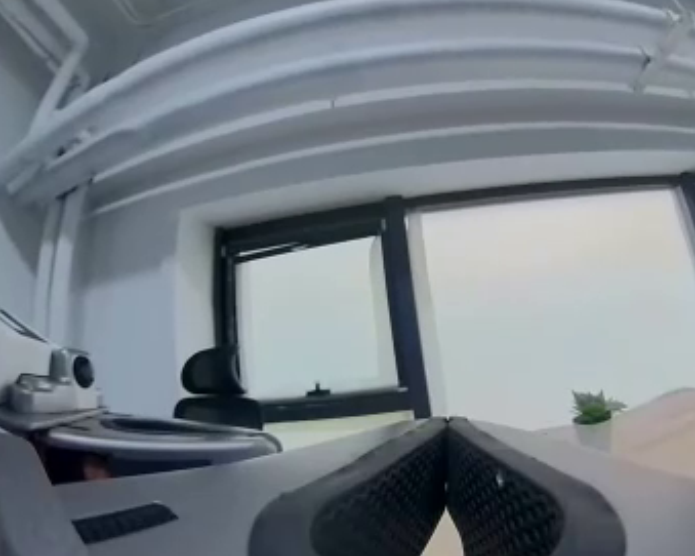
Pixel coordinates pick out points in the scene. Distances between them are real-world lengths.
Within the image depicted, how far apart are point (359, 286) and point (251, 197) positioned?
61.4cm

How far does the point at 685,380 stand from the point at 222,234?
2.52 m

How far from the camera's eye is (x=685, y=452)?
0.37 metres

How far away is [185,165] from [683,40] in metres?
2.17

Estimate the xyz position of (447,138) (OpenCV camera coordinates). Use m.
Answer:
(0.379, -0.568, 1.132)

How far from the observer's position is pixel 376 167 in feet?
3.88

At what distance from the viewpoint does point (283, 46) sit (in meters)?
0.84

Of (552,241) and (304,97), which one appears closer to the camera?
(304,97)

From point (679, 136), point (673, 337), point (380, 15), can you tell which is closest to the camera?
point (380, 15)

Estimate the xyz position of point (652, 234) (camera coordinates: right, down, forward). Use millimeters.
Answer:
(1548, -230, 1080)

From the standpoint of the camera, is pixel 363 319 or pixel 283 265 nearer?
pixel 363 319

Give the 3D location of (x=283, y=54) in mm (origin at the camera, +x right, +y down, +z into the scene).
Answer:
(-236, -683, 874)

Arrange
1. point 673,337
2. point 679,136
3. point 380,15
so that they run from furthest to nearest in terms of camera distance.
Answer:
1. point 673,337
2. point 679,136
3. point 380,15

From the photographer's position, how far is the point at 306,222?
1535 mm

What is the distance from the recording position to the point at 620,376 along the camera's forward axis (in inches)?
40.65

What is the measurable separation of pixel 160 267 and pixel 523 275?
5.368 feet

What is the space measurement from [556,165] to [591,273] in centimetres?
55.9

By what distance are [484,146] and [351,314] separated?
36.68 inches

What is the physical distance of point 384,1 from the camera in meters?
0.69

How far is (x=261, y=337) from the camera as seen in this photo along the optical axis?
1.55m

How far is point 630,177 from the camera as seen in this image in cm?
111.1

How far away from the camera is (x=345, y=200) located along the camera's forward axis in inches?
55.91

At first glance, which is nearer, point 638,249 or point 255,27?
point 255,27
